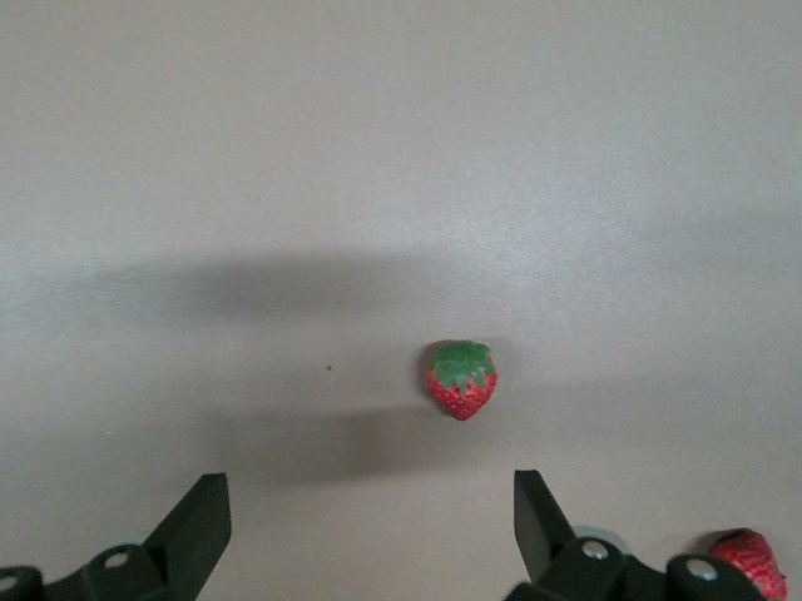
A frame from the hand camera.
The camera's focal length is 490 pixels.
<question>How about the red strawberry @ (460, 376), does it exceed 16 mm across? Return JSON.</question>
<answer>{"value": true}</answer>
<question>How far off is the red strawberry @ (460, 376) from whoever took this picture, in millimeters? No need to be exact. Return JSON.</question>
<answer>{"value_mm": 216}</answer>
